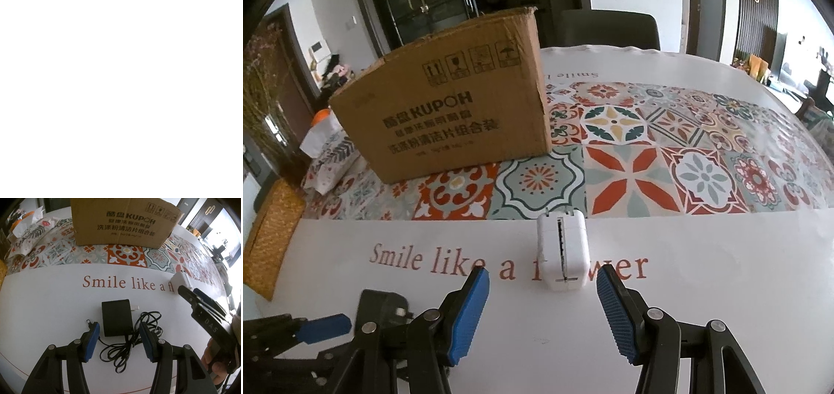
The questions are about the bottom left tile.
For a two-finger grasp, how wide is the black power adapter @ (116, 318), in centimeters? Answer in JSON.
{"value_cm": 4.1}
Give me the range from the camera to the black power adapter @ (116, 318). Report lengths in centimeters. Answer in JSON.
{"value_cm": 12.8}
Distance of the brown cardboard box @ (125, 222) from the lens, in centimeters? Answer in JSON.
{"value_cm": 13.9}
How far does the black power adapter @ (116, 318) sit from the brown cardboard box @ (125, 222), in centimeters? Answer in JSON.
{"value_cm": 18.5}
